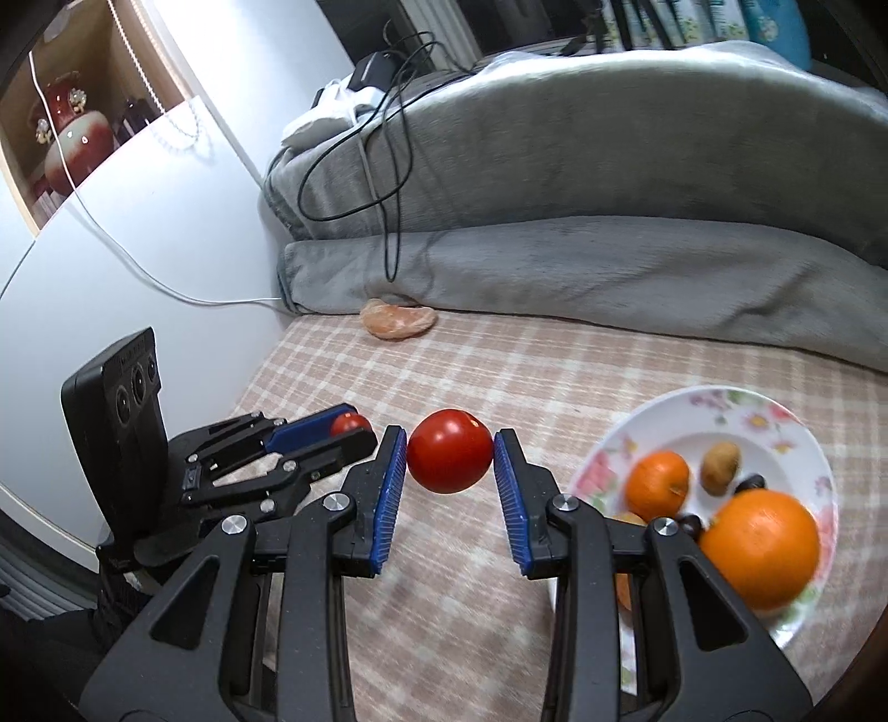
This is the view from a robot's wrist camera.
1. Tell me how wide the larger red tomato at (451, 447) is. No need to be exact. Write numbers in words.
three centimetres
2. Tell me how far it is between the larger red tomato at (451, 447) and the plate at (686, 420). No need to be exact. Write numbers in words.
fifteen centimetres
